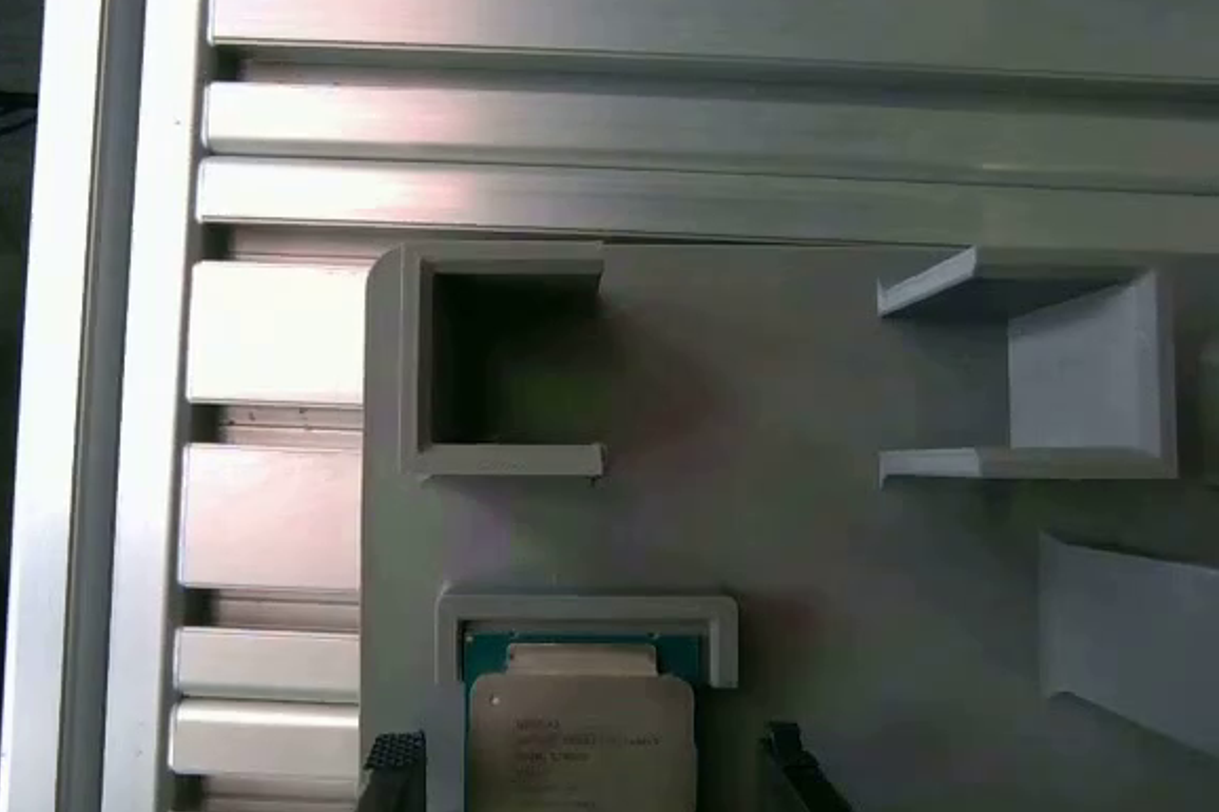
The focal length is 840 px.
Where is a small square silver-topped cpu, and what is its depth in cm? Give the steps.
Location: (578, 732)
Edge pixels: (469, 766), (694, 766)
Span in pixels = 694 - 469 = 225 px
Physical span: about 4.2 cm
Distance = focal length * physical span / span in pixels = 840 * 4.2 / 225 = 15.7 cm
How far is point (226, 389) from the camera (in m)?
0.18
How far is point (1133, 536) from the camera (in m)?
0.17
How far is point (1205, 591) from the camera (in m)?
0.13
